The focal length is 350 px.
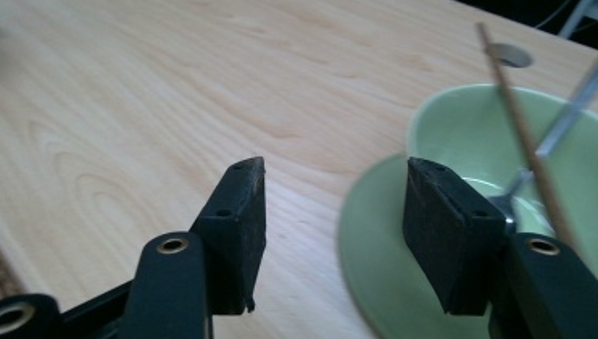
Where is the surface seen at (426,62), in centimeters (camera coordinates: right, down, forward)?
(12.6, -10.6, 34.4)

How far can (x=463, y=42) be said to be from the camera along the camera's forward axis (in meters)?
0.37

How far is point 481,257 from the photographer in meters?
0.07

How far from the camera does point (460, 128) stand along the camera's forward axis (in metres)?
0.20

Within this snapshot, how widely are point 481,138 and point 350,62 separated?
0.545ft

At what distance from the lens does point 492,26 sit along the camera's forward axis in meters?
0.40

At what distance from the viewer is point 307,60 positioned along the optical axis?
33.6cm

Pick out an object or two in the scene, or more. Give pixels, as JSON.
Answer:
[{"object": "stick", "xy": [521, 134]}]

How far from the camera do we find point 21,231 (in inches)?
8.00

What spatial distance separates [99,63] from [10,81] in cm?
6.9

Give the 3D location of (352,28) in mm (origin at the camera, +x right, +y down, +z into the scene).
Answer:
(59, -155, 386)

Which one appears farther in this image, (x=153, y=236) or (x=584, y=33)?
(x=584, y=33)

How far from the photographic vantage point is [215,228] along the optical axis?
0.07m

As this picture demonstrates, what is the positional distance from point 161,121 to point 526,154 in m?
0.24

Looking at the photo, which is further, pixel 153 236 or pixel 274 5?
pixel 274 5

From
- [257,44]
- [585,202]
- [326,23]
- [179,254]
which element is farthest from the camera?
[326,23]

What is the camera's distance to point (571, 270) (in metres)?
0.06

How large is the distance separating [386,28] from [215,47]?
188 millimetres
